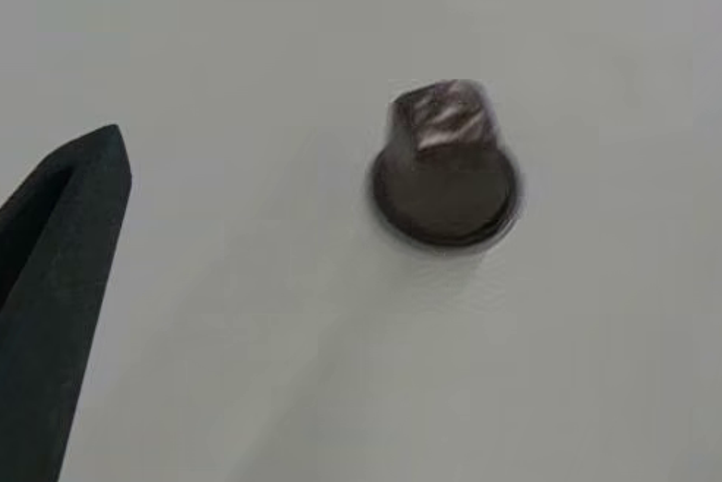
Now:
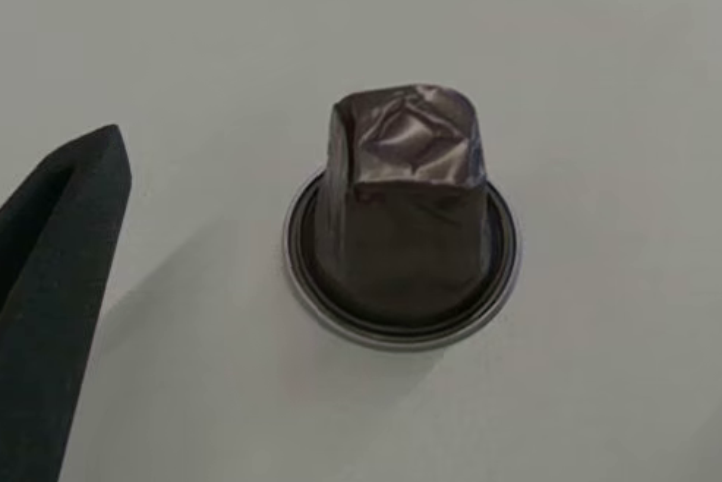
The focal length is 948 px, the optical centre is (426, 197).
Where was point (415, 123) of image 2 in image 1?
[450, 105]
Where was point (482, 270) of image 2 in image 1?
[501, 195]
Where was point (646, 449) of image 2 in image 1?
[625, 288]
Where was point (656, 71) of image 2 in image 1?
[592, 47]
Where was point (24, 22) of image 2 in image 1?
[142, 85]
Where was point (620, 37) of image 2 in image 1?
[563, 28]
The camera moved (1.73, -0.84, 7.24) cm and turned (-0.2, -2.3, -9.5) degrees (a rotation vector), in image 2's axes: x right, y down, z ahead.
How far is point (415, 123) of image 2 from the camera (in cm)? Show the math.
Same point in image 1: (450, 105)
Lens distortion: small
With the camera's turn undone = (450, 105) rotated by (0.2, 2.3, 9.5) degrees = (503, 110)
Disparity in x = 503 - 415 = 88 px
Pixels from centre = 503 - 426 = 77 px
Depth = (focal length * move right - pixels from centre * move ahead) / disparity = (948 * 1.73 - 77 * 7.24) / 88 = (1640.04 - 557.48) / 88 = 1082.56 / 88 = 12.3 cm
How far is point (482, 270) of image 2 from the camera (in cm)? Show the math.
Same point in image 1: (501, 195)
Lens distortion: small
With the camera's turn undone = (501, 195) rotated by (0.2, 2.3, 9.5) degrees = (539, 207)
Disparity in y = 207 - 270 = -63 px
Pixels from centre = 207 - 197 = 10 px
Depth = (focal length * move down - pixels from centre * move ahead) / disparity = (948 * (-0.84) - 10 * 7.24) / (-63) = (-796.32 - 72.4) / (-63) = -868.72 / (-63) = 13.8 cm
